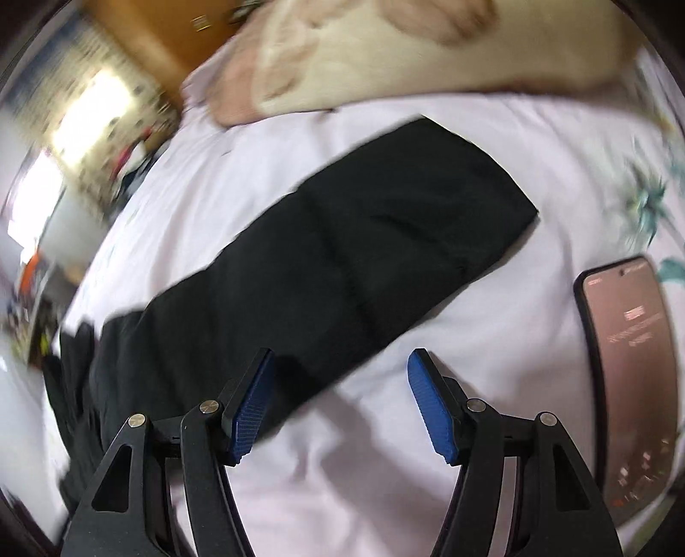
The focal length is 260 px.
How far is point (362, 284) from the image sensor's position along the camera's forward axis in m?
0.135

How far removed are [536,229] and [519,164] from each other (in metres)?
0.058

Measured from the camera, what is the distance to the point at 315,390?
0.415 ft

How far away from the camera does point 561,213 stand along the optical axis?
0.358 ft

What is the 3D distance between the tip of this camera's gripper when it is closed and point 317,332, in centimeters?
2.0

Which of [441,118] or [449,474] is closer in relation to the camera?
[449,474]

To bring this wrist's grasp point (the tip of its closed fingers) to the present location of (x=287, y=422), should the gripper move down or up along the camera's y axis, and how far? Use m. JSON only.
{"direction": "down", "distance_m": 0.036}

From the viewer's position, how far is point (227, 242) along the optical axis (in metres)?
0.229

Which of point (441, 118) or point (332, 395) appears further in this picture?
point (441, 118)

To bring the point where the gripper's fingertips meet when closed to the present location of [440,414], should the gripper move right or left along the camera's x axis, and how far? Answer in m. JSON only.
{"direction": "right", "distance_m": 0.031}

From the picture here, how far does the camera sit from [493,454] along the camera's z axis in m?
0.049

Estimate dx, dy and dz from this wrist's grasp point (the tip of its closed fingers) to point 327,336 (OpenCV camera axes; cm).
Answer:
(-0.8, -1.3, 0.2)

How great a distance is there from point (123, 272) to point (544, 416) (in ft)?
1.942

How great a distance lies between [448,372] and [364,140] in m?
0.179

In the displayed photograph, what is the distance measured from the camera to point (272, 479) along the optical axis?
12.0 cm

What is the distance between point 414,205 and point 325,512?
176 mm

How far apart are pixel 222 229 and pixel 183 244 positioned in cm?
8.0

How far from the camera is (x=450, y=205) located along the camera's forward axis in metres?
0.137

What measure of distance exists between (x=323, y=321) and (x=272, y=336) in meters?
0.030

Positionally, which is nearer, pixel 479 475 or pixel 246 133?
pixel 479 475

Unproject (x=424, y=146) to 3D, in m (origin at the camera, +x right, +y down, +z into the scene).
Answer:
(0.061, -0.104, 0.164)

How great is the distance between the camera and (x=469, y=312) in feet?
0.376

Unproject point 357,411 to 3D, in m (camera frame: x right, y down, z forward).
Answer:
(0.008, 0.058, 0.115)

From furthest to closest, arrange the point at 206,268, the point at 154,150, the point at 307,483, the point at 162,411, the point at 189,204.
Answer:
1. the point at 154,150
2. the point at 189,204
3. the point at 206,268
4. the point at 162,411
5. the point at 307,483

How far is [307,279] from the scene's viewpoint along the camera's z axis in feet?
0.472

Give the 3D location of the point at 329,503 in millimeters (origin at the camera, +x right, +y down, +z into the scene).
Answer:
(-6, 106, 98)

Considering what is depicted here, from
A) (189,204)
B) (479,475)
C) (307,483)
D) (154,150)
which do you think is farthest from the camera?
(154,150)
